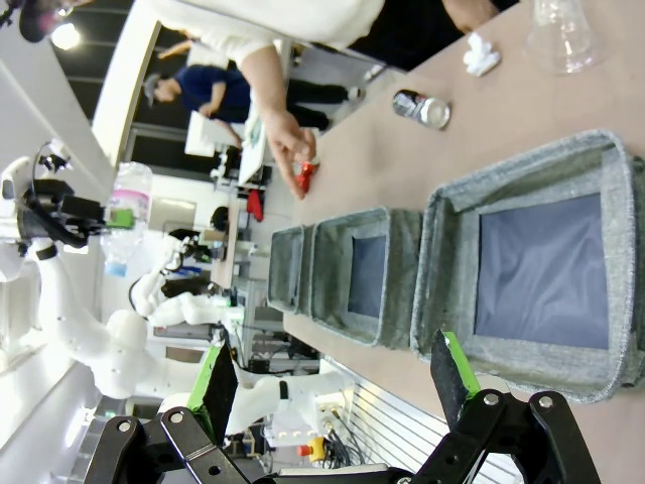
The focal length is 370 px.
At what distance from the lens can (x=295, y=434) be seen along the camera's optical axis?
3.616 ft

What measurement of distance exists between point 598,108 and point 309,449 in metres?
1.172

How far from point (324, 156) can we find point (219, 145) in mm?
4294

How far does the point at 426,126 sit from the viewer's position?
547mm

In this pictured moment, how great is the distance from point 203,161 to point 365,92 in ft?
12.406

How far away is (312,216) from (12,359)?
2699mm

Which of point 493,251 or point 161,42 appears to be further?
point 161,42

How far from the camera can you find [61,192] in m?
0.439

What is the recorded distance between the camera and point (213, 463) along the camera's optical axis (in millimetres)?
83

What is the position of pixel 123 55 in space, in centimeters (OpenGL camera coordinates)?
(-339.8, 341.2, -510.0)

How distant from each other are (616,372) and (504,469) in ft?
1.373

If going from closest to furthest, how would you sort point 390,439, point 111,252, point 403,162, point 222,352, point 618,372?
point 222,352 → point 618,372 → point 111,252 → point 403,162 → point 390,439

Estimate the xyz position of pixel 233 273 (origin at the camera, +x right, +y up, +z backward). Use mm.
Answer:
(-587, -140, -2459)

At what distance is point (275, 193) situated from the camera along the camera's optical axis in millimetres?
4522

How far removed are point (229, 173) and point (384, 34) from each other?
4.158m

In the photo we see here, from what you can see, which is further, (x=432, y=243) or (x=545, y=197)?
(x=432, y=243)

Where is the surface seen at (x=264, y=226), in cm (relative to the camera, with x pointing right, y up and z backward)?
(-73.1, 35.3, -483.8)

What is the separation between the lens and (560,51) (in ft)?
1.087

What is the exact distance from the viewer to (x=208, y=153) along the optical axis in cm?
512.5

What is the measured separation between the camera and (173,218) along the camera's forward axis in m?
5.745

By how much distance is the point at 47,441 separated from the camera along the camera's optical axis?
248.6 cm

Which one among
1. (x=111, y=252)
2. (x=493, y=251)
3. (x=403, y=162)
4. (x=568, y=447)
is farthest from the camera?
(x=403, y=162)

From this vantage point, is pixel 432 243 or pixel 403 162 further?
pixel 403 162
